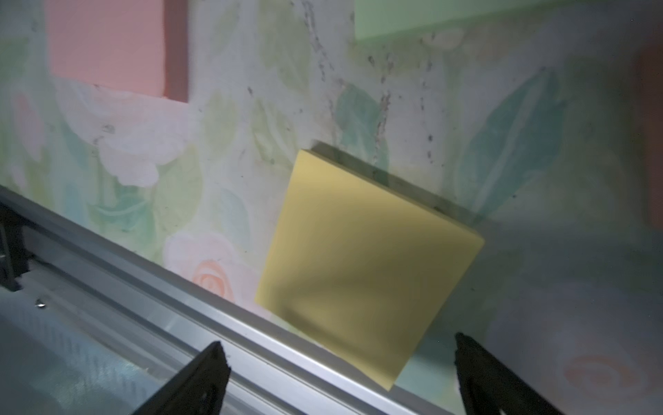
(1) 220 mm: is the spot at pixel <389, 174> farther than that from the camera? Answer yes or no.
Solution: no
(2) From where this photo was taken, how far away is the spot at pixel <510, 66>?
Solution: approximately 7.8 cm
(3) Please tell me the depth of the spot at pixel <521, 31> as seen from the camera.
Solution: approximately 7.5 cm
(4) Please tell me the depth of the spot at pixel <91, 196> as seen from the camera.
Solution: approximately 16.1 cm
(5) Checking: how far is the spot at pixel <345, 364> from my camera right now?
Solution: approximately 12.5 cm
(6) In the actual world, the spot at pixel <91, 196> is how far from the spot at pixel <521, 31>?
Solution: approximately 24.9 cm
